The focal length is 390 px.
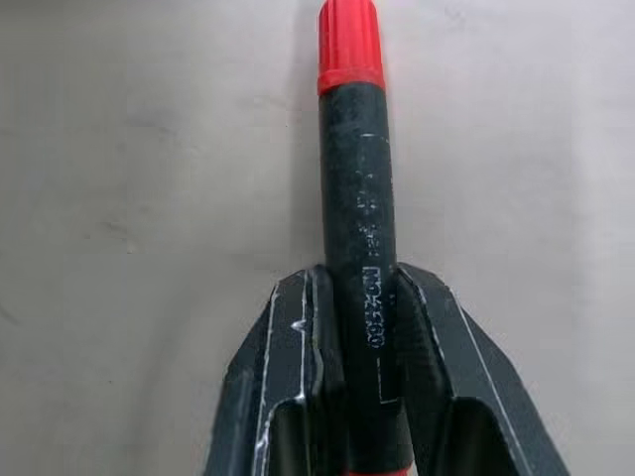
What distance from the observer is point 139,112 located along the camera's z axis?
0.108m

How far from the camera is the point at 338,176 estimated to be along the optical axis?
9.0cm

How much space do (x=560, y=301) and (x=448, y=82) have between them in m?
0.066

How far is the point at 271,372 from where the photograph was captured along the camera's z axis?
6.0 cm

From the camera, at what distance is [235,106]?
0.357 feet

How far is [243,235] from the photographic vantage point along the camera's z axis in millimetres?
103

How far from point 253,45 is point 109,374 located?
0.096m

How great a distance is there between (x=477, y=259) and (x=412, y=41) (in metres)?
0.064

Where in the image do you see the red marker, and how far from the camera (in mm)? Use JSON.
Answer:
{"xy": [354, 178], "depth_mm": 89}

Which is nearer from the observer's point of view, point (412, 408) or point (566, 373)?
point (412, 408)

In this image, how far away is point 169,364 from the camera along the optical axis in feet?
0.315

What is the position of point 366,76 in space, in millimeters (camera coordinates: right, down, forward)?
(13, -38, 92)

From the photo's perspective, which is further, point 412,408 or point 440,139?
point 440,139

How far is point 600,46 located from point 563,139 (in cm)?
3.0

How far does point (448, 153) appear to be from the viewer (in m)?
0.107

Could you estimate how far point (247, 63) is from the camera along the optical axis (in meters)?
0.110

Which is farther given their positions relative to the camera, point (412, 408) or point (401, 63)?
point (401, 63)

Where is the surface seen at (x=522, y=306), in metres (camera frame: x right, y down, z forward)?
(0.054, 0.018, 0.100)
